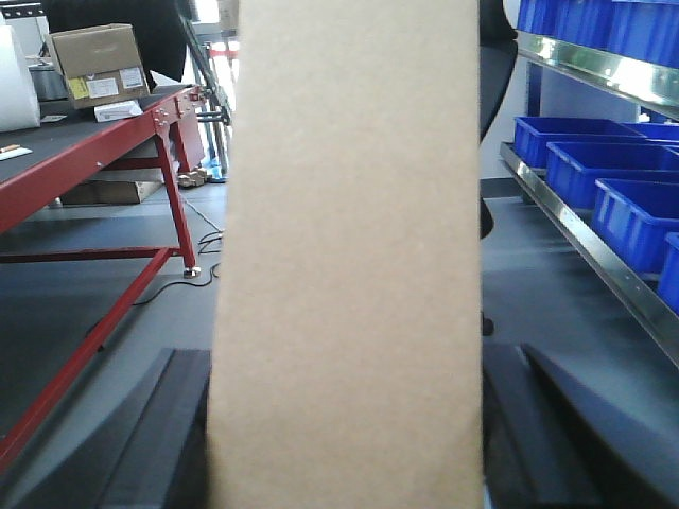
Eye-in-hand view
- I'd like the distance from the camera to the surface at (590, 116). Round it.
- About 9 feet.
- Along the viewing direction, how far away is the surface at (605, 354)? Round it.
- About 6 feet.
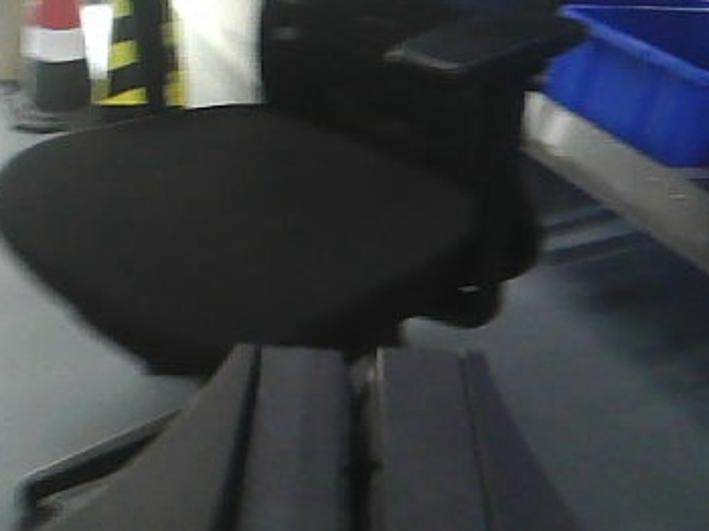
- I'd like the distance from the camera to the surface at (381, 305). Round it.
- About 3 feet.
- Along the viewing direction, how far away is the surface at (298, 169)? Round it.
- About 4 feet.
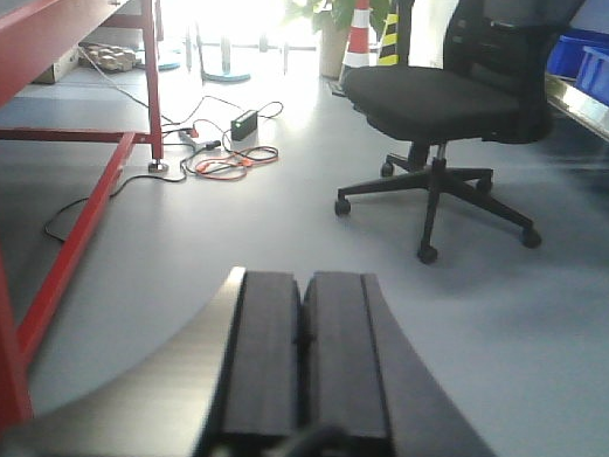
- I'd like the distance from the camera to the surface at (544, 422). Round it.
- About 4 feet.
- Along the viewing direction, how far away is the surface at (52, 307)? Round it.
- About 4 feet.
